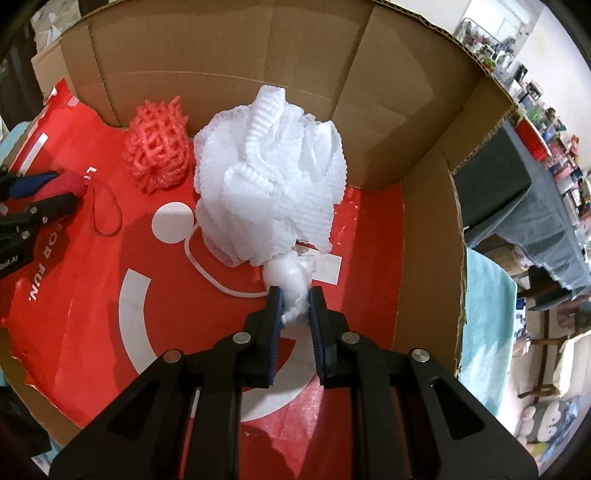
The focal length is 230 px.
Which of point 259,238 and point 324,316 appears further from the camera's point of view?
point 259,238

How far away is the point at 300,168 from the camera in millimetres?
105

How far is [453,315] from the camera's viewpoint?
0.239ft

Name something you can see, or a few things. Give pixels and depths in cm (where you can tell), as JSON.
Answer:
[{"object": "white cord", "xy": [204, 273]}, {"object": "dark-draped table", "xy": [517, 207]}, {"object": "small white foam wad", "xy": [292, 277], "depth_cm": 11.9}, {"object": "red foam net", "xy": [159, 151]}, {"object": "white mesh pouf", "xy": [270, 177]}]

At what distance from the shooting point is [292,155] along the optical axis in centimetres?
10.1

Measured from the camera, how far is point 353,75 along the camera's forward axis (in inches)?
3.92

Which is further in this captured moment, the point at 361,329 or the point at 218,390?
the point at 361,329

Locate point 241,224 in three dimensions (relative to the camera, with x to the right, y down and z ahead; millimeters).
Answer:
(-26, -6, 113)

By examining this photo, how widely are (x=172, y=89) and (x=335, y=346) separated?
192 mm

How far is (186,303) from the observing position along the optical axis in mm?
124

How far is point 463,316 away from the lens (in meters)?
0.068

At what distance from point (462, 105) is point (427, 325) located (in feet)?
0.393

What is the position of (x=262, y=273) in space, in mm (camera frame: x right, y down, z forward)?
(-20, 24, 142)

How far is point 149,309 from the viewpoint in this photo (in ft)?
0.383

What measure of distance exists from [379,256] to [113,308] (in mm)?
184

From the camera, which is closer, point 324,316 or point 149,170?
point 324,316

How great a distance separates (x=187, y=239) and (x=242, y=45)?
0.128 metres

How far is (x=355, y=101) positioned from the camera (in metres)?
0.115
